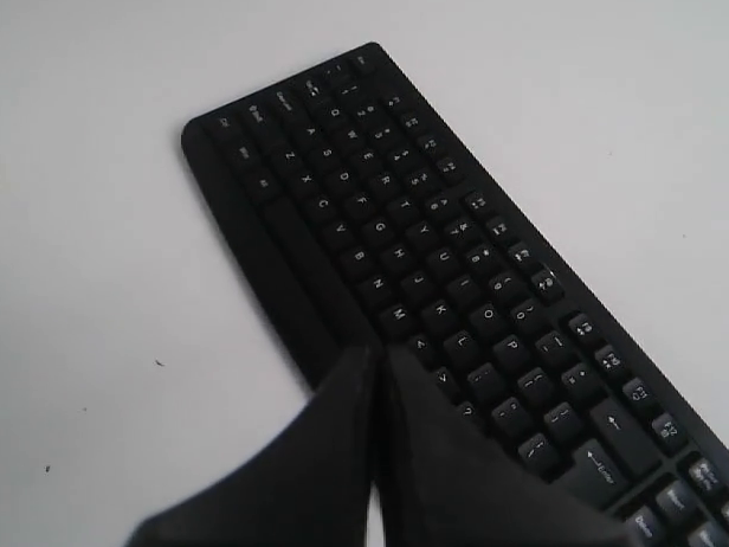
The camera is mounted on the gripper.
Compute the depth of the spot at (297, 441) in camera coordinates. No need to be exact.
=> 8 cm
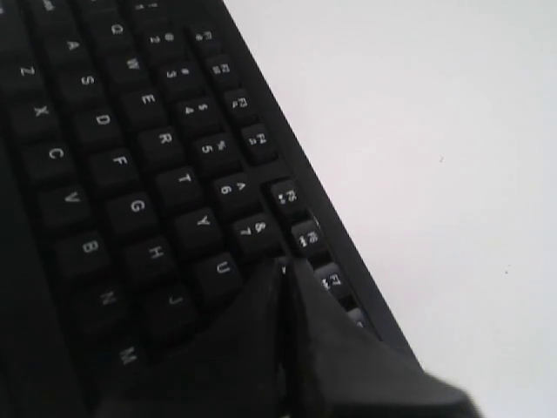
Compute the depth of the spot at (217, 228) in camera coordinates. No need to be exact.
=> 16 cm
